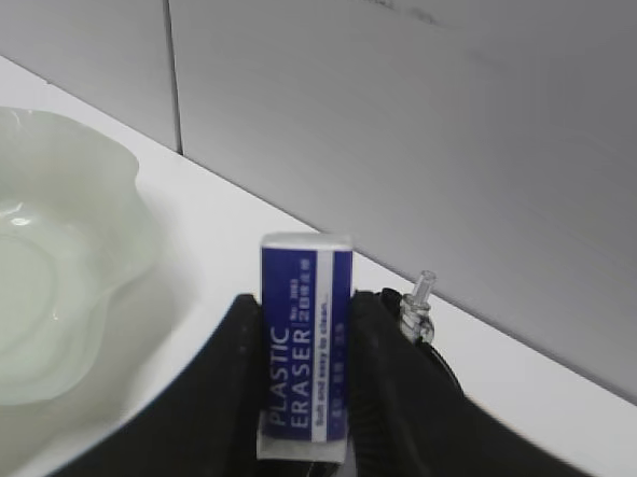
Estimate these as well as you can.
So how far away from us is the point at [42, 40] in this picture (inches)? Close to 16.3 in.
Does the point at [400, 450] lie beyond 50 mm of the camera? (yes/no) Yes.
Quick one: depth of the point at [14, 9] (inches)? Around 16.1 in.
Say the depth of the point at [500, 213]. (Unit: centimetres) It's 28.6 cm away.
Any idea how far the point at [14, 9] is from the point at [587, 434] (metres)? It comes to 0.491 m.
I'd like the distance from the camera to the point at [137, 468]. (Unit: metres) 0.061 m.
